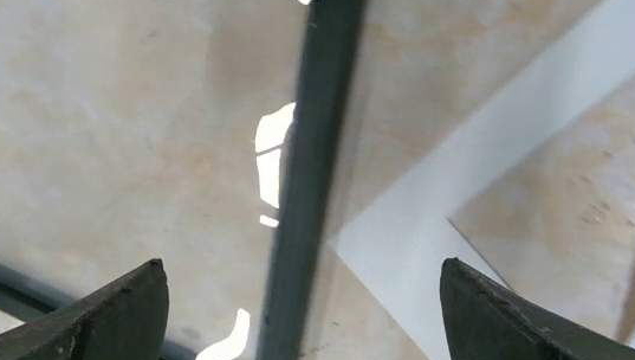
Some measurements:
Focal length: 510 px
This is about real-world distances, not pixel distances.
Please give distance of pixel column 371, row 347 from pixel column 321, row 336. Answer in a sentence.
The vector from pixel column 371, row 347 to pixel column 321, row 336 has a length of 26 mm.

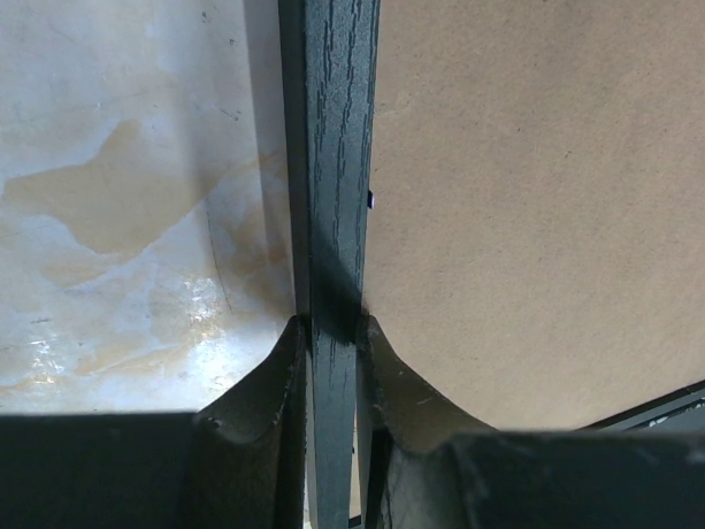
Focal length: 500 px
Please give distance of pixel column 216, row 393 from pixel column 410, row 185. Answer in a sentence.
The vector from pixel column 216, row 393 to pixel column 410, row 185 has a length of 91 mm.

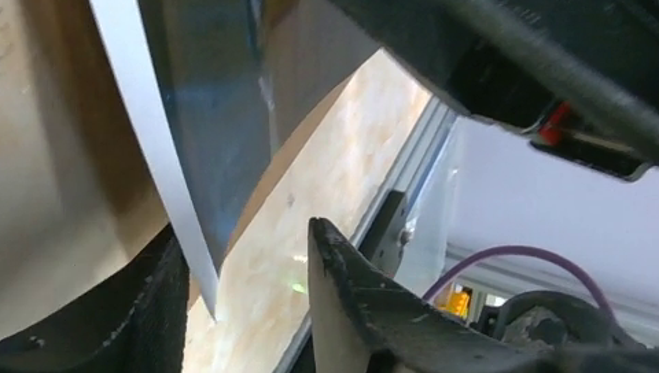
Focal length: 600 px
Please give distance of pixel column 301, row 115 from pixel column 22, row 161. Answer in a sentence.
The vector from pixel column 301, row 115 to pixel column 22, row 161 has a length of 131 mm.

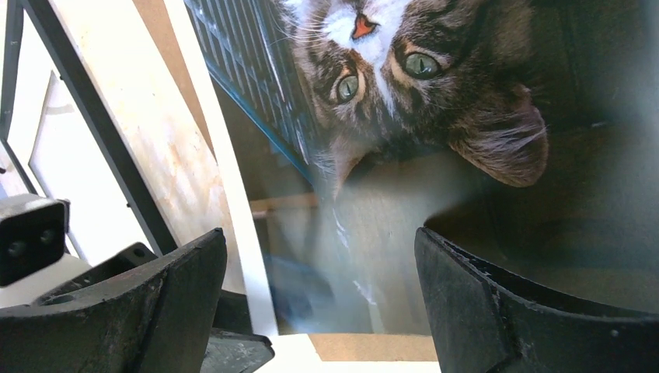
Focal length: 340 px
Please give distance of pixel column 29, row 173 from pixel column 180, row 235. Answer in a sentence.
The vector from pixel column 29, row 173 to pixel column 180, row 235 has a length of 391 mm.

